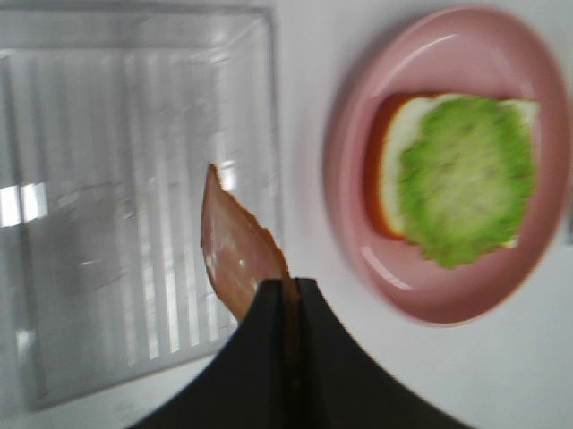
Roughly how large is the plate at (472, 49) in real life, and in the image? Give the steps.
True span ≈ 20.8 cm
Edges: (363, 279), (543, 44)
Span in the image = sqrt((543 - 363)^2 + (279 - 44)^2) = 296 px
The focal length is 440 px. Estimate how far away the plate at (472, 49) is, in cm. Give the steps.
Distance from the camera = focal length * true span / span in the image = 440 * 20.8 / 296 = 30.9 cm
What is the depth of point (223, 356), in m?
0.080
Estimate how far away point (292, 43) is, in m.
0.268
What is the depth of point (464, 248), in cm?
31.2
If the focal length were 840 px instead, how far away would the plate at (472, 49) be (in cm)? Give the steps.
Distance from the camera = focal length * true span / span in the image = 840 * 20.8 / 296 = 59.0 cm
